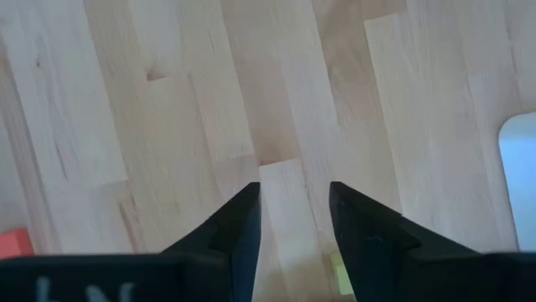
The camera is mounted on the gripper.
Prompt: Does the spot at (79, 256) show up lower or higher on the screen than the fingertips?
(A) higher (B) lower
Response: (B)

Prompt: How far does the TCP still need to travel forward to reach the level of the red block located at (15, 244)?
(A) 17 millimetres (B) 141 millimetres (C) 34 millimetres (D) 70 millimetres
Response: (B)

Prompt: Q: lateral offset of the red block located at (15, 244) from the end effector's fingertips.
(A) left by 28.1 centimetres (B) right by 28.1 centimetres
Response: (A)

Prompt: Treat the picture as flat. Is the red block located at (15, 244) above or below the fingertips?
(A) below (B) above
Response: (A)

